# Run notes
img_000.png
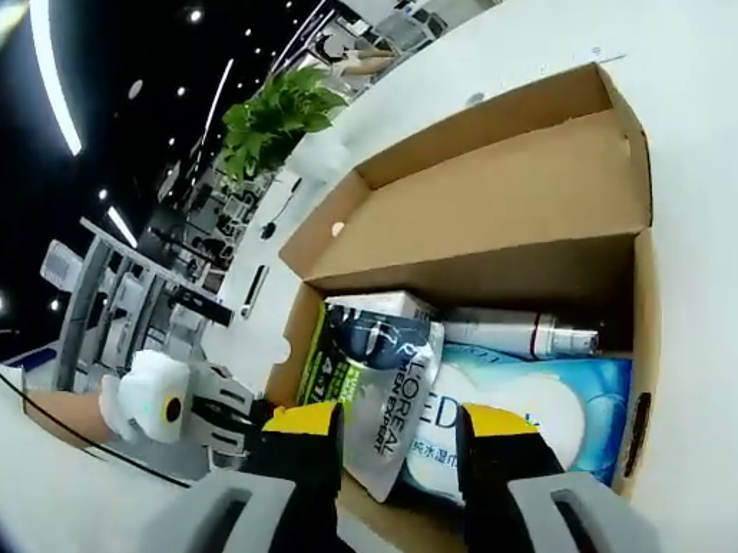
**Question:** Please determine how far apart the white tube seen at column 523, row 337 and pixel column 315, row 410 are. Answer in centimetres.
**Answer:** 12.4 centimeters

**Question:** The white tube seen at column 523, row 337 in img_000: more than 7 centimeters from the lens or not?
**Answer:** yes

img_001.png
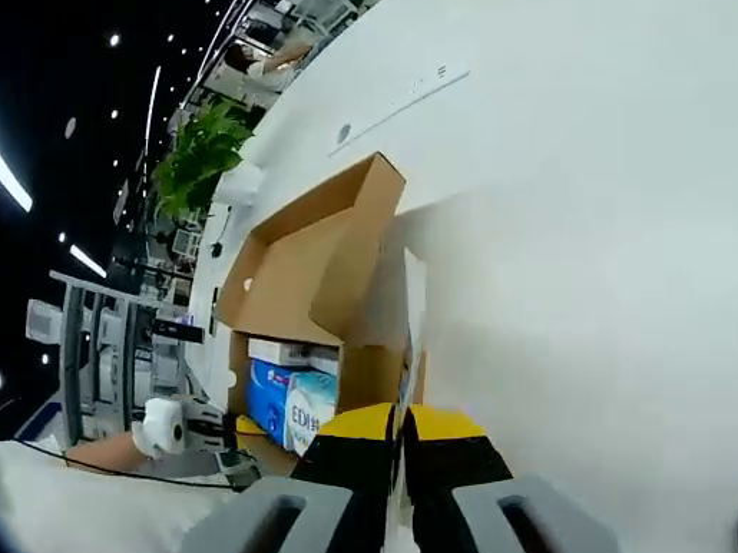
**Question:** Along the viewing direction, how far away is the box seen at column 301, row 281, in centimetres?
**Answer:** 30.7 centimeters

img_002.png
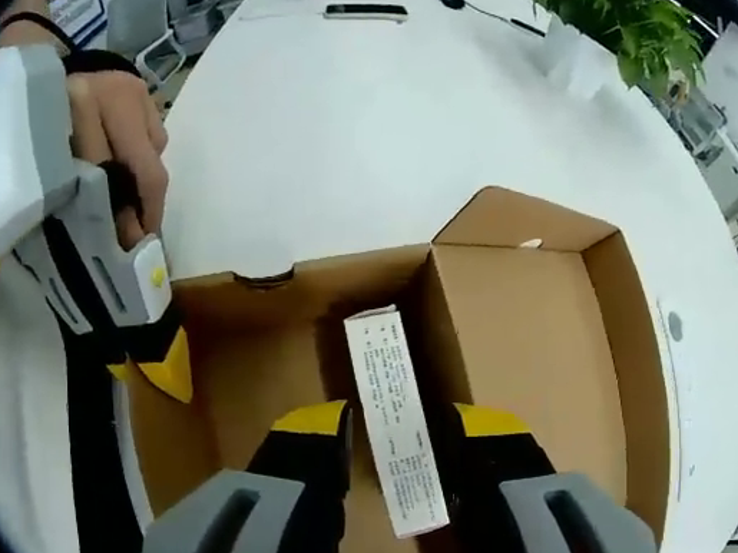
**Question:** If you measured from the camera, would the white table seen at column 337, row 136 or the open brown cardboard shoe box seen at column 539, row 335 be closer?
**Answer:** the open brown cardboard shoe box

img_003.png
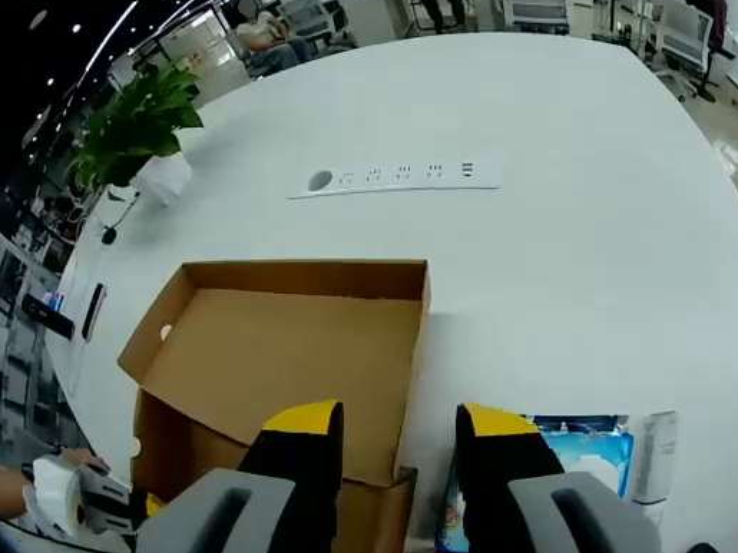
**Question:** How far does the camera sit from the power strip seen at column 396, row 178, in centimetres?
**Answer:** 37.6 centimeters

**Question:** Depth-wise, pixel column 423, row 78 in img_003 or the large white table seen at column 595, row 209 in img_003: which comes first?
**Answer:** the large white table seen at column 595, row 209 in img_003

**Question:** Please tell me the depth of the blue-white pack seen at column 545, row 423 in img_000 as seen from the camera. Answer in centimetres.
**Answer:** 9.9 centimeters

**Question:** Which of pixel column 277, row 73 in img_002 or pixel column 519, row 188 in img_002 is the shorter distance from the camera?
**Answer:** pixel column 519, row 188 in img_002

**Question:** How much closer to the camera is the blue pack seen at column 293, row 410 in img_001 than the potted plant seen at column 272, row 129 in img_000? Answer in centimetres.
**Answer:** 32.0 centimeters

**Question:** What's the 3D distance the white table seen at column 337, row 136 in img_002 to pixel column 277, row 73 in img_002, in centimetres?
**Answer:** 15.8 centimeters

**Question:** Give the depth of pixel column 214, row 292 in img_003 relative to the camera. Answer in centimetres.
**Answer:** 31.8 centimeters

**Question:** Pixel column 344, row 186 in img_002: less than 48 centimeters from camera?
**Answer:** yes

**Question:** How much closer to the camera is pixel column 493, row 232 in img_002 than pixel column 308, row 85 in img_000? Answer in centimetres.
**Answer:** 44.8 centimeters

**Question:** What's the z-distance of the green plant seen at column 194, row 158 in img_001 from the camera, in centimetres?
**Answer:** 62.7 centimeters

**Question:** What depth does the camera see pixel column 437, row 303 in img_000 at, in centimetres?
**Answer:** 21.6 centimeters

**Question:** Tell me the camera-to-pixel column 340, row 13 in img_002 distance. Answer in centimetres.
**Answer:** 39.1 centimeters

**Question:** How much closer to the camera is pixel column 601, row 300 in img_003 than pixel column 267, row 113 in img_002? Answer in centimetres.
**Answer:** 5.6 centimeters

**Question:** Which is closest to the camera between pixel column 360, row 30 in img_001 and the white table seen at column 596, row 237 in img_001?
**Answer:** the white table seen at column 596, row 237 in img_001

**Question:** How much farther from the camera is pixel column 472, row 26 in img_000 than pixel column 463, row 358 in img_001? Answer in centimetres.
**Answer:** 35.5 centimeters

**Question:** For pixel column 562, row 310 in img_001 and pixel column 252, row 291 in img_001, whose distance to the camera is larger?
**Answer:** pixel column 252, row 291 in img_001

